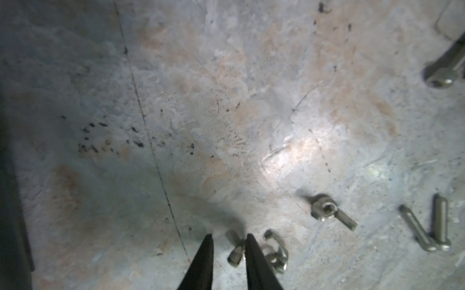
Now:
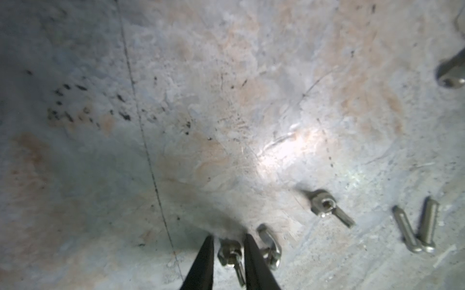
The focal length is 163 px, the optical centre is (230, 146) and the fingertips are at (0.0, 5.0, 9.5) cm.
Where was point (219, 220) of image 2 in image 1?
[226, 228]
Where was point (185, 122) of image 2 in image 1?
[189, 144]
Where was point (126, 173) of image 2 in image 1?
[142, 191]
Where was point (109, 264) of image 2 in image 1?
[133, 272]
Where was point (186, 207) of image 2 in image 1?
[196, 218]
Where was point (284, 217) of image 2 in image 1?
[288, 222]
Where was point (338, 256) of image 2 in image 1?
[348, 258]
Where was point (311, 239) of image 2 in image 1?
[318, 242]
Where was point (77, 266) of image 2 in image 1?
[107, 275]
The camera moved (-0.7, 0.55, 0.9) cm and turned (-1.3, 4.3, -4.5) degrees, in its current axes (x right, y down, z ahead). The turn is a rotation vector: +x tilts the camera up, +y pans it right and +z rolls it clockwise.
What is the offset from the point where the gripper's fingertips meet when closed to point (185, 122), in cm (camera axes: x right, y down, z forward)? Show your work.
In image 1: (189, 144)
Lens distortion: small
Corrected for the turn = (189, 144) rotated by (1.3, -4.3, 4.5) degrees = (176, 136)
Shift in y = 136 - 122 = 14 px
Pixels from centre = 136 - 146 = -10 px
Depth = (focal length * move down - pixels from centre * move ahead) / shift = (163 * 0.55 - (-10) * 0.9) / 14 = (89.65 - (-9)) / 14 = 98.65 / 14 = 7.0 cm
Right of the camera = (x - centre x) * depth / focal length = (185 - 230) * 7.0 / 163 = -1.9 cm
Down from the camera = (y - centre y) * depth / focal length = (122 - 146) * 7.0 / 163 = -1.0 cm
From the fingertips = (right, down, depth) - fingertips = (-1.9, -1.0, 7.0) - (0.0, 5.0, 9.5) = (-1.9, -6.0, -2.5) cm
Between the fingers? no
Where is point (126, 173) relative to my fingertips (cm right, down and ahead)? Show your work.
In image 1: (142, 191)
Lens distortion: small
Corrected for the turn = (142, 191) rotated by (1.3, -4.3, 4.5) degrees = (123, 181)
Shift in y = 181 - 173 = 8 px, too small to triangulate
Estimated depth ~ 8.2 cm
Right of the camera = (x - centre x) * depth / focal length = (126 - 230) * 8.2 / 163 = -5.2 cm
Down from the camera = (y - centre y) * depth / focal length = (173 - 146) * 8.2 / 163 = 1.4 cm
From the fingertips = (right, down, depth) - fingertips = (-5.2, 1.4, 8.2) - (0.0, 5.0, 9.5) = (-5.2, -3.6, -1.3) cm
Between the fingers? no
